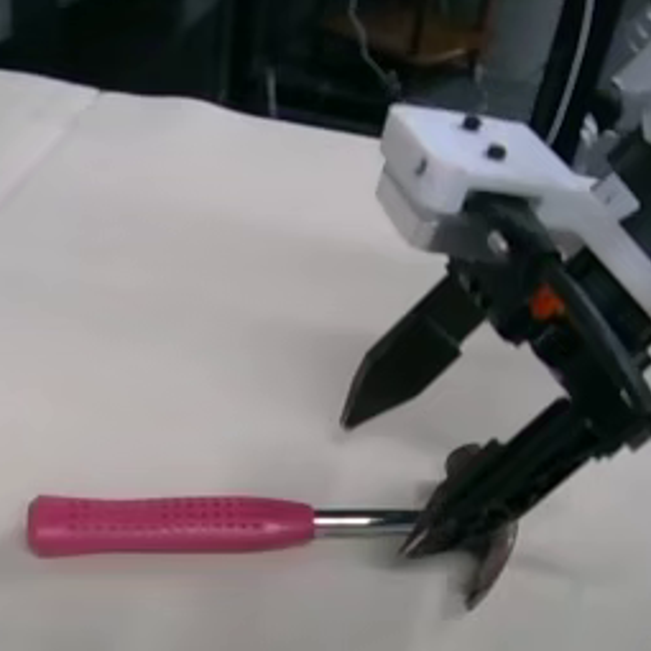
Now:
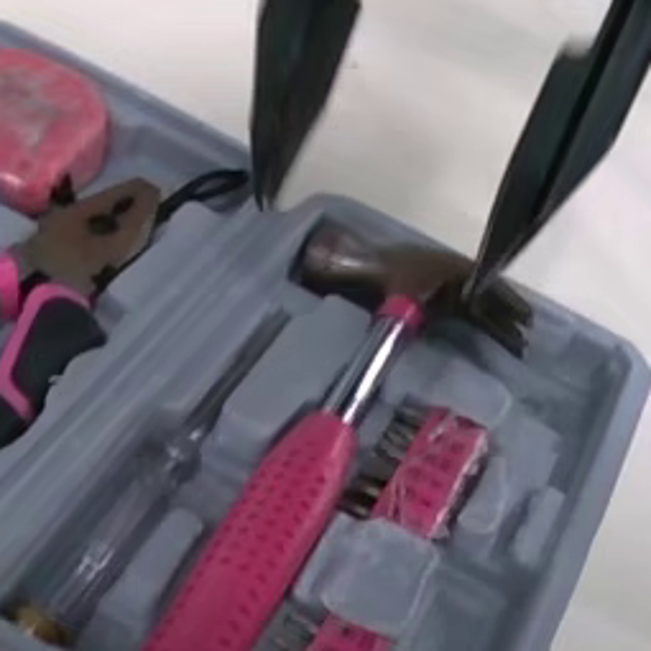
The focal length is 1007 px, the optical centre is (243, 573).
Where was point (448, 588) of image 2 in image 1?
out of view
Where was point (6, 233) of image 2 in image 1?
out of view
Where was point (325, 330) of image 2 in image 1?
out of view
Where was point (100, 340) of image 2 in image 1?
out of view
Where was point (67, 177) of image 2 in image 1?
out of view
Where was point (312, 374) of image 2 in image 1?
out of view
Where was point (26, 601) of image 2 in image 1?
out of view
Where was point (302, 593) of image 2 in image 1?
out of view
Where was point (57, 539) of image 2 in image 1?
out of view
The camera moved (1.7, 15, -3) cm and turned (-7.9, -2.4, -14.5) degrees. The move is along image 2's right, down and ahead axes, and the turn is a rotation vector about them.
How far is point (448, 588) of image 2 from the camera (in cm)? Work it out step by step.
In image 1: out of view, so can't triangulate
Depth by eye ~ 24.6 cm
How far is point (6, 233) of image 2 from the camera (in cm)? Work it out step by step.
In image 1: out of view, so can't triangulate
Depth by eye ~ 28.3 cm
